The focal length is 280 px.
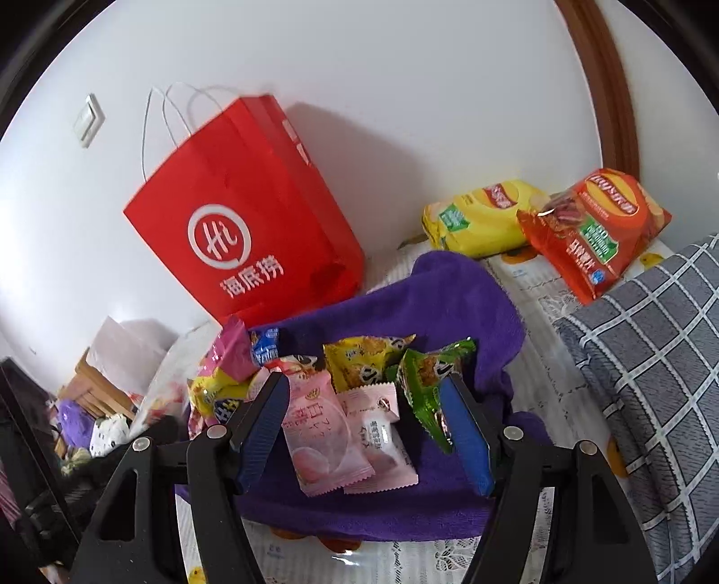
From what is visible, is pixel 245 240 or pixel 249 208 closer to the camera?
pixel 249 208

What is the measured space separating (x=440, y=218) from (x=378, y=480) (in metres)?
0.273

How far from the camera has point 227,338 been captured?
23.8cm

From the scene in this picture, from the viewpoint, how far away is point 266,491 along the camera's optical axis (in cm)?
18.5

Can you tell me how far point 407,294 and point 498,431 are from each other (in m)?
0.198

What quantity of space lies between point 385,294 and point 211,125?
25.1 centimetres

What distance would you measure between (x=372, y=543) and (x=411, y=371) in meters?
0.121

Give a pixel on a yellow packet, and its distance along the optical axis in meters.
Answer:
(359,359), 0.201 meters

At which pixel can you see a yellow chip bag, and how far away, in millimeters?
[481,215], 284 millimeters

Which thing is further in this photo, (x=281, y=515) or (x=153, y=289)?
(x=153, y=289)

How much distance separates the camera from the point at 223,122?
19.8 centimetres

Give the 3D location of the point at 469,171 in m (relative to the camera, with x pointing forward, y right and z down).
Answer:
(0.345, 0.150, -0.194)

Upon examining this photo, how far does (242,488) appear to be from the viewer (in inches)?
2.36

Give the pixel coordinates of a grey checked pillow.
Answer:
(651,359)

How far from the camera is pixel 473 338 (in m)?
0.185

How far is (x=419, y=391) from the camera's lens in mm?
155

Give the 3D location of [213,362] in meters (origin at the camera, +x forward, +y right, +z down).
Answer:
(0.227, -0.142, 0.053)

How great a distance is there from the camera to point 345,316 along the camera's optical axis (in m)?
0.287

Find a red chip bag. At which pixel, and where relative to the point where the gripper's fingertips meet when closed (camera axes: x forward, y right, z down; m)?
[592,229], offset (0.053, 0.208, -0.107)

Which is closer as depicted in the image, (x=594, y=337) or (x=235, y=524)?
(x=235, y=524)

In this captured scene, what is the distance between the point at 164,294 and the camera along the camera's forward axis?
1.593 ft

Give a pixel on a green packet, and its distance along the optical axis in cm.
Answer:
(427, 377), 15.5 cm
